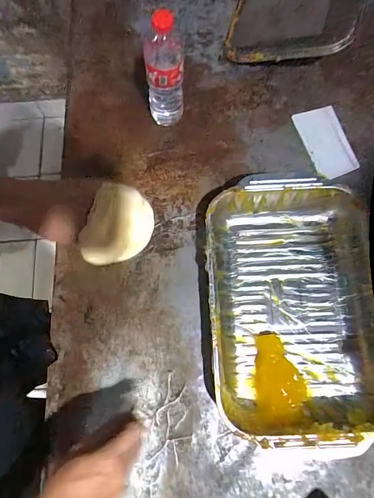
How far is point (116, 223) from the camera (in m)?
0.326
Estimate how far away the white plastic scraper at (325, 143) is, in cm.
66.3
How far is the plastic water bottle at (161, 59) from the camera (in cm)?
58.7
